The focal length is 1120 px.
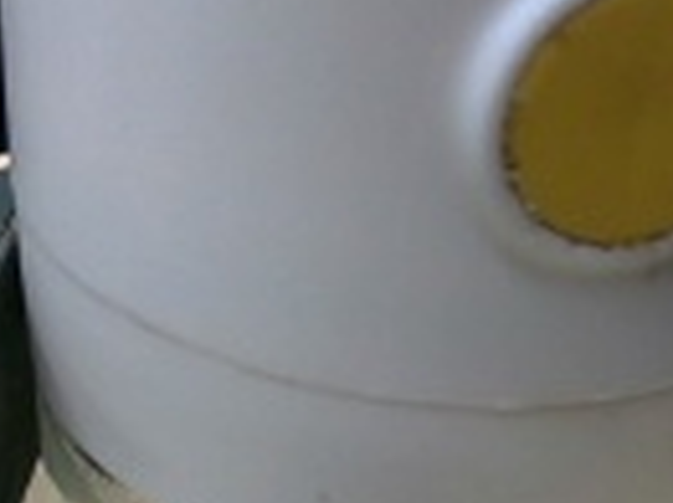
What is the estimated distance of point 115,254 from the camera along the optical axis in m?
0.067

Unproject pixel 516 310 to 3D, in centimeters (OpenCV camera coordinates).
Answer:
(1.0, 0.3, 6.2)

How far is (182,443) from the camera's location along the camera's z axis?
0.231 feet

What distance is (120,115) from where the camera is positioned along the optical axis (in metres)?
0.062

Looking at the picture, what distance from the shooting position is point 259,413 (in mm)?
67

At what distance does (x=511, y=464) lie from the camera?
68 millimetres

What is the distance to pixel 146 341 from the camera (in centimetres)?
6.8

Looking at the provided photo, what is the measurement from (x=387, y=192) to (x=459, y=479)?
0.019 m

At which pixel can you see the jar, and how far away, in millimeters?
(459,218), 59 millimeters

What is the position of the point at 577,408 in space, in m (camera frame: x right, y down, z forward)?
(0.014, 0.009, 0.067)

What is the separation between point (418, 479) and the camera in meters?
0.068

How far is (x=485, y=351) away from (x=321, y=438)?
1.1 centimetres

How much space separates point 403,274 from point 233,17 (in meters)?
0.017

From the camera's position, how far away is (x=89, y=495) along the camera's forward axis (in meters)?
0.079
